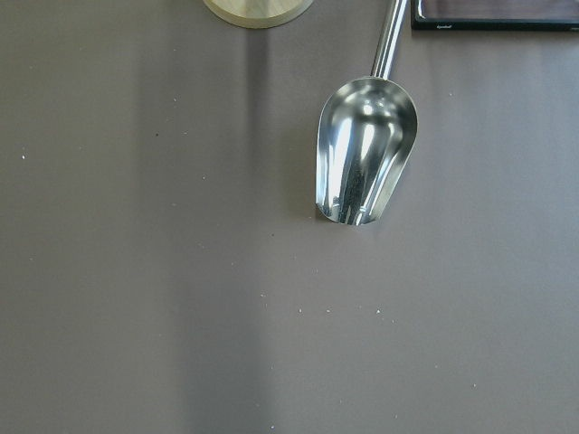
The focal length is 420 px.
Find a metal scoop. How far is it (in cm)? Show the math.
Pixel: (368, 122)
Edge pixels: (324, 107), (416, 115)
Apparent size = √((416 - 324)² + (115 - 107)²) = 92 px
Physical size ≈ 9.1 cm
Distance from the camera = focal length × physical size / apparent size = 420 × 9.1 / 92 = 41.5 cm
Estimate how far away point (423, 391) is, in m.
0.42
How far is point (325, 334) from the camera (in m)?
0.43
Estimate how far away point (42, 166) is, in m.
0.46
